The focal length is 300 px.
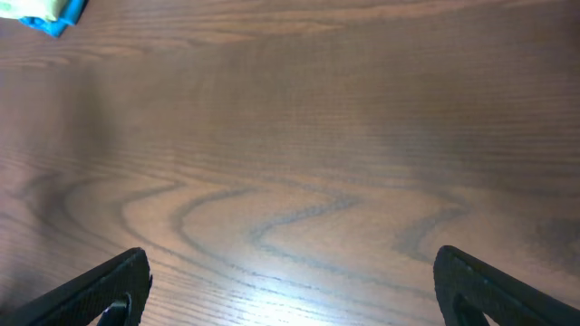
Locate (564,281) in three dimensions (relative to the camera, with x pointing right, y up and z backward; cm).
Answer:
(19.0, -8.2, -20.0)

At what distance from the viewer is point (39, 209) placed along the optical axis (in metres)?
0.42

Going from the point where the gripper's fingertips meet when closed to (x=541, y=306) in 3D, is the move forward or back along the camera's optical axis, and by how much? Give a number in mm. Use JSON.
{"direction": "back", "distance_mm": 36}

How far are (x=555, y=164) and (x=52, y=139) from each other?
603 mm

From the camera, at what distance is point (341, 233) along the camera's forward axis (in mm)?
261

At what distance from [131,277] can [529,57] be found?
1.030ft

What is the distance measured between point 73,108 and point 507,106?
21.43 inches

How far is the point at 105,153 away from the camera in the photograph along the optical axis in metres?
0.39

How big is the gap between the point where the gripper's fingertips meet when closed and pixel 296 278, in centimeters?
18.5

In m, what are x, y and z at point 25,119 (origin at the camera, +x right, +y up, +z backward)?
(-0.432, 0.069, -0.481)

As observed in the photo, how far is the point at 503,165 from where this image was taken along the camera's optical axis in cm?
22.9

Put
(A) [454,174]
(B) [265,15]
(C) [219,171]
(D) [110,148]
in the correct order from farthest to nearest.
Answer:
1. (D) [110,148]
2. (B) [265,15]
3. (C) [219,171]
4. (A) [454,174]

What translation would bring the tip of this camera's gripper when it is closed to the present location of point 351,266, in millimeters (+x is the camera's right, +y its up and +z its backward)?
(55, -55, -157)

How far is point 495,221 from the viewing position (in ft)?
0.73

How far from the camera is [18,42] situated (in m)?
0.55

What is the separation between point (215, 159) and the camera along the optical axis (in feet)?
1.07

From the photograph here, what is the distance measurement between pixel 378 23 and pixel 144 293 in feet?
1.00

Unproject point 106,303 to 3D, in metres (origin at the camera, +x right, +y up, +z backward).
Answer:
(-0.046, -0.036, -0.074)

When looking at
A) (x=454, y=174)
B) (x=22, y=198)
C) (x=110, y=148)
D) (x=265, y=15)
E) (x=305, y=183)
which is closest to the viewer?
(x=454, y=174)

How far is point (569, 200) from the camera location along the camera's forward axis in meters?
0.21

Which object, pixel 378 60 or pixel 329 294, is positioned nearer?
pixel 329 294

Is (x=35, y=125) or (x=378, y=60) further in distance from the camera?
(x=35, y=125)

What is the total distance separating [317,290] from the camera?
25.7 centimetres

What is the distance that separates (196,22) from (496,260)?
1.374 ft

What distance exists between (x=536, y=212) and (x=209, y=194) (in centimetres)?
28.7

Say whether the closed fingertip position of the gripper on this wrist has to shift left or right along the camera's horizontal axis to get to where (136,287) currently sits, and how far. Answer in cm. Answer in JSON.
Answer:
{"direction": "left", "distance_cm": 4.6}

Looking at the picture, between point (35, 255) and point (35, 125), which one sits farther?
point (35, 125)
